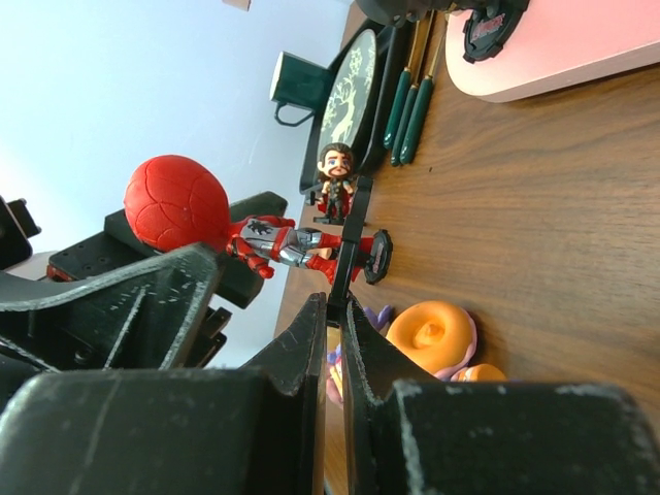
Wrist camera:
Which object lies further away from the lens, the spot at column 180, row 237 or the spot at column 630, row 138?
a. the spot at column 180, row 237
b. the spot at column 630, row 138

b

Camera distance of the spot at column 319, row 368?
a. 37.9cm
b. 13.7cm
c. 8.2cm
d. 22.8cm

c

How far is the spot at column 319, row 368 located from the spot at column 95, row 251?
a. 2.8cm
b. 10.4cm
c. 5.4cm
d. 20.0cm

d

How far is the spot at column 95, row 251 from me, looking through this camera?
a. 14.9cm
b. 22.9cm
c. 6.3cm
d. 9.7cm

b

